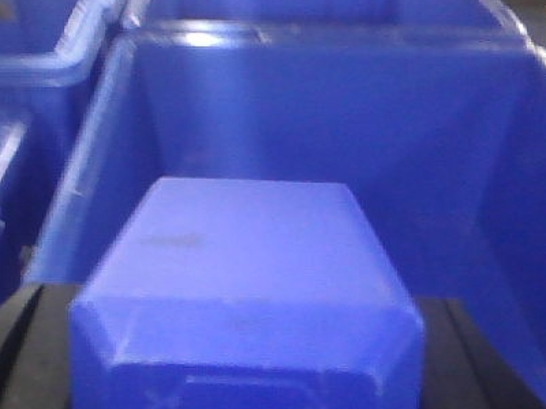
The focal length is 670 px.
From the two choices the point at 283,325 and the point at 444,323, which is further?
the point at 444,323

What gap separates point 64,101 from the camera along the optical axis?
1.509ft

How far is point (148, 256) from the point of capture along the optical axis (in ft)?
0.298

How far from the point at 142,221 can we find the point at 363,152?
0.512m

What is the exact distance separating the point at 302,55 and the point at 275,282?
19.23 inches

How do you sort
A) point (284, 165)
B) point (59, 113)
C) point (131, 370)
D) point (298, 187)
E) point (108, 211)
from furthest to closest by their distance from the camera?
point (284, 165) > point (59, 113) > point (108, 211) > point (298, 187) > point (131, 370)

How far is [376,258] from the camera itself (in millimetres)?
94

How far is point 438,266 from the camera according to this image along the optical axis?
585 millimetres

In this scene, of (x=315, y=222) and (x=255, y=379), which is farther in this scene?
(x=315, y=222)

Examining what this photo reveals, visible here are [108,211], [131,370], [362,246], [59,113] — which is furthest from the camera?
[59,113]

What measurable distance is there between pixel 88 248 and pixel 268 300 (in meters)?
0.292

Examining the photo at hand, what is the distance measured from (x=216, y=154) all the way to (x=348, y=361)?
1.755ft

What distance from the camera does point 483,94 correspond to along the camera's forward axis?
0.574 metres

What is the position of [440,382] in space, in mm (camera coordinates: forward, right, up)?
(88, 21, -22)

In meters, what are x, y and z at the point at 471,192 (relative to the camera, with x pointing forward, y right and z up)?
(0.623, 0.178, 0.011)

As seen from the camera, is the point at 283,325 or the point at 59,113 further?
the point at 59,113

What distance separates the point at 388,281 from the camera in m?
0.087

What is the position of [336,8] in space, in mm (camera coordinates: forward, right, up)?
(980, 91, 283)

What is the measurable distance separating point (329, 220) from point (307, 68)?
469 millimetres

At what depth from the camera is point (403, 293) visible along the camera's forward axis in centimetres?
8.5

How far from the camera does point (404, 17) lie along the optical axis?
882 mm

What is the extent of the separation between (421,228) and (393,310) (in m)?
0.559

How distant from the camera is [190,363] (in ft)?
0.235
